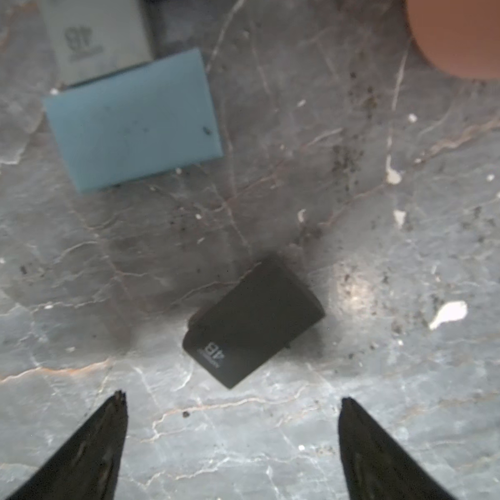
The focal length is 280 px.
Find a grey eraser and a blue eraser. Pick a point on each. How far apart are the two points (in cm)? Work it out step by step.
Grey eraser: pixel (97, 34), depth: about 7.2 cm
Blue eraser: pixel (133, 121), depth: about 7.8 cm
Offset in the image plane: about 2.0 cm
Depth offset = 7.8 - 7.2 = 0.6 cm
Distance = sqrt(offset in the image plane^2 + depth offset^2) = sqrt(2.0^2 + 0.6^2) = 2.1 cm
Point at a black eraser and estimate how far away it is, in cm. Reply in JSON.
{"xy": [252, 329], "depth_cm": 9.7}
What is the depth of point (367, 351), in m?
0.107
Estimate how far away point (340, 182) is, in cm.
8.8
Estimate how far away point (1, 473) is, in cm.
14.3
